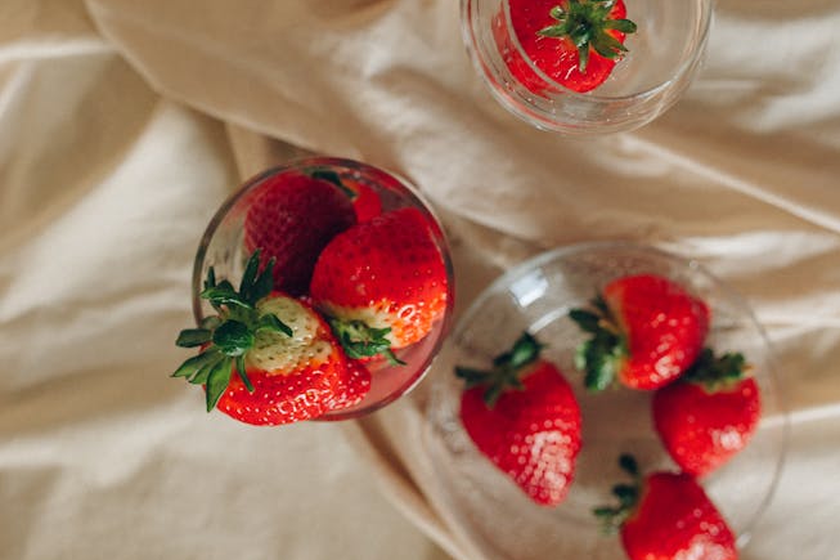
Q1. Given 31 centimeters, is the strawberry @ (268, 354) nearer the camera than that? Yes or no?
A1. no

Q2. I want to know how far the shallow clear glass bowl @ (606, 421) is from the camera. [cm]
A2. 53.2 centimeters

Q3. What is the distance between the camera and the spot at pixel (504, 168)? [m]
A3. 0.531 meters

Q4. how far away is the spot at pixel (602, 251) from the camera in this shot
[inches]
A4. 20.9 inches

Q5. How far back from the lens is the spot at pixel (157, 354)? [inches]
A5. 21.2 inches

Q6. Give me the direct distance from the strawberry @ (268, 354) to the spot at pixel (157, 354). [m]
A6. 0.099 meters

